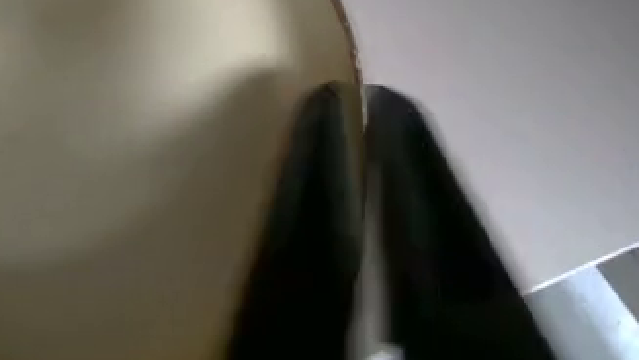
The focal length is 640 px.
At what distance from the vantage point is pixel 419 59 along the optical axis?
163mm

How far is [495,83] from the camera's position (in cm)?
16.0

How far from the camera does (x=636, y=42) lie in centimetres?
15.6

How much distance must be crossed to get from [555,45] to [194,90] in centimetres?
9.2

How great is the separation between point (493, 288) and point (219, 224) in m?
0.089

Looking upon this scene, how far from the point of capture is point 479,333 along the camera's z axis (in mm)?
79

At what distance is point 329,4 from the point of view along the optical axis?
13.7 cm

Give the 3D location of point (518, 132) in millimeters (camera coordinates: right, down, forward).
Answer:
(49, -12, 158)

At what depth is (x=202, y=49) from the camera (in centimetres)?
15.8

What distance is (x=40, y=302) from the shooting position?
165 mm

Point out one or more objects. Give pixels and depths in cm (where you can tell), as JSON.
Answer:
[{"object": "wall", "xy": [342, 124]}, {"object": "small bowl", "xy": [22, 143], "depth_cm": 16.8}]

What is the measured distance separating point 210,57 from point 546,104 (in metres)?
0.085

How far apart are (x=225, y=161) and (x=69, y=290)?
53 mm

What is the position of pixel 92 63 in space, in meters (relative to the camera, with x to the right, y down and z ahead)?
(-0.060, -0.031, 0.165)

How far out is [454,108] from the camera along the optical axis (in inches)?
6.33
